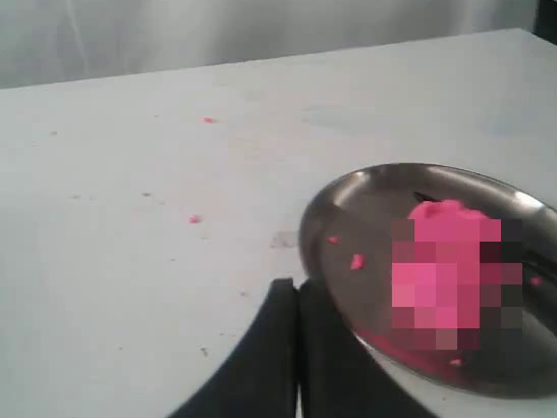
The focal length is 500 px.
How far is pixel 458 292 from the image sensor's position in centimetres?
37.9

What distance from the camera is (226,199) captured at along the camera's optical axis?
48.3 cm

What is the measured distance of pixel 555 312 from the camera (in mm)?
385

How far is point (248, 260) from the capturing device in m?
0.418

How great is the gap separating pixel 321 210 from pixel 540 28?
2.763ft

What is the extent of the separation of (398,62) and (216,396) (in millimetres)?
774

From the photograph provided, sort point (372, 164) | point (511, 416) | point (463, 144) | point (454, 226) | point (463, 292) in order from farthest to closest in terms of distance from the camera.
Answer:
point (463, 144) > point (372, 164) > point (454, 226) > point (463, 292) > point (511, 416)

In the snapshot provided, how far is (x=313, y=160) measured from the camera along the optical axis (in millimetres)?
543

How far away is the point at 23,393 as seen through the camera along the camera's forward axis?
32.1 cm

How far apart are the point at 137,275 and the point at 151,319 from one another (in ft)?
0.153

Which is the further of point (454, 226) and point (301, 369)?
point (454, 226)

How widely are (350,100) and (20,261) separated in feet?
1.434

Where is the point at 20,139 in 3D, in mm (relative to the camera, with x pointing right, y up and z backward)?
(-280, 76, -555)

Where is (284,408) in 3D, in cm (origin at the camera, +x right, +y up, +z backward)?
(0.1, -2.7, -6.9)

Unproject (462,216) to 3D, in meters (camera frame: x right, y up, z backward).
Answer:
(0.156, -0.006, -0.421)

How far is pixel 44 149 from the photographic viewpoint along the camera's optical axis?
0.542m

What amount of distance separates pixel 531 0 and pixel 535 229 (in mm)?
653

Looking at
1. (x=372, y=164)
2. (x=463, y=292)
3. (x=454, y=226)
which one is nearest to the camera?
(x=463, y=292)

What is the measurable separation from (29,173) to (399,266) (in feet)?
1.205

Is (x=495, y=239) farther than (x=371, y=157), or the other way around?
(x=371, y=157)

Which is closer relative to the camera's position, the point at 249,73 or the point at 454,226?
the point at 454,226

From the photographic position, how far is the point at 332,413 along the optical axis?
0.222 ft

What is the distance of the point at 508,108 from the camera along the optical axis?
0.670 m
